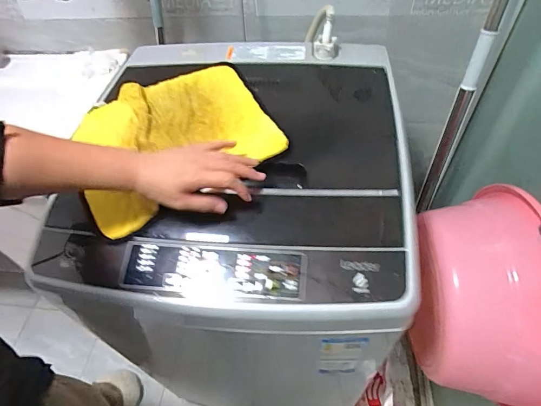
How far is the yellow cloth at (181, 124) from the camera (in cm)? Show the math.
Edge pixels: (83, 197), (259, 103)
Actual size ≈ 32.5 cm
Size in pixels = √((259 − 83)² + (197 − 103)²) = 200 px
Focal length ≈ 360 px
Depth = focal length × actual size / size in pixels = 360 × 32.5 / 200 = 58.5 cm
